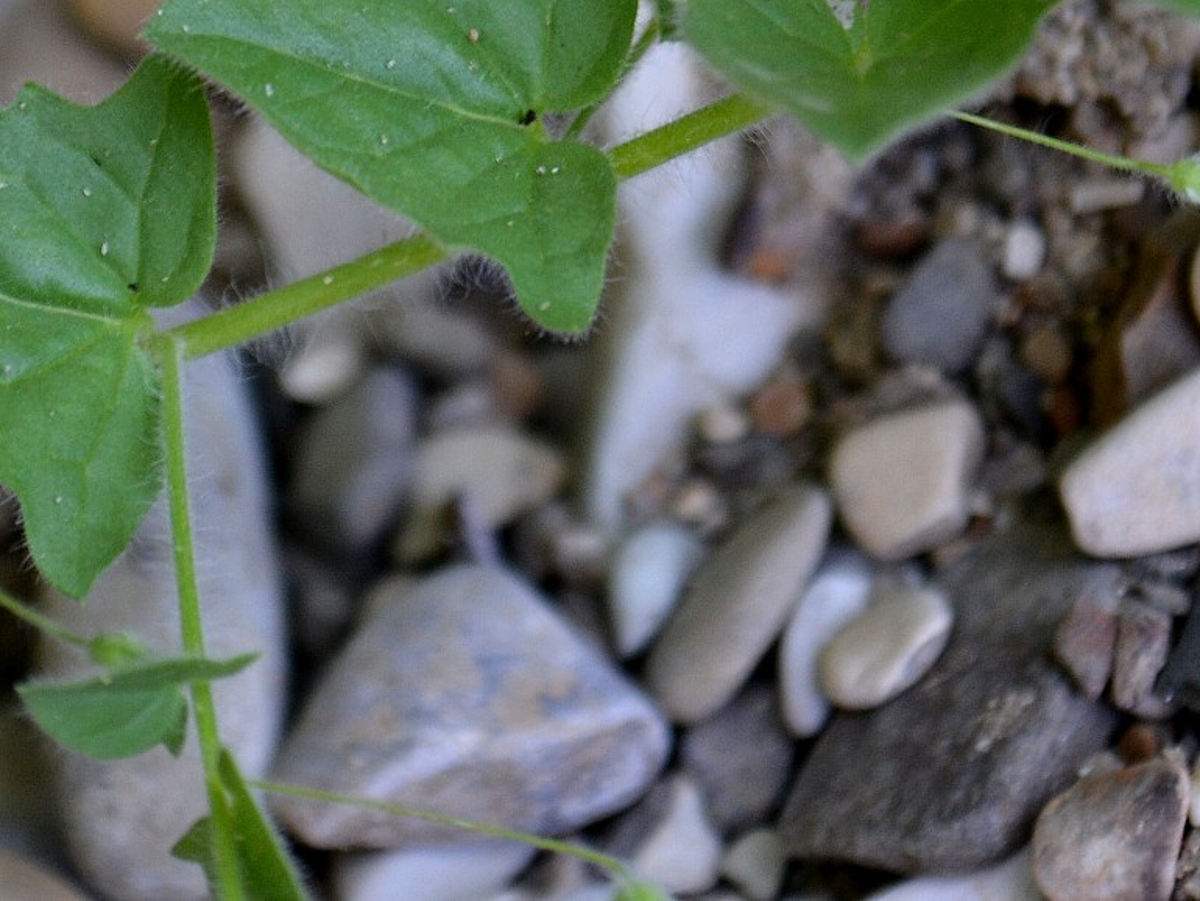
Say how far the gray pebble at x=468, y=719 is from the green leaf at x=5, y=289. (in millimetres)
approximately 55 mm
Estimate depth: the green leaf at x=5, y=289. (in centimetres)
approximately 17.4 cm
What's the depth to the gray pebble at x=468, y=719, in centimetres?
approximately 20.9 cm
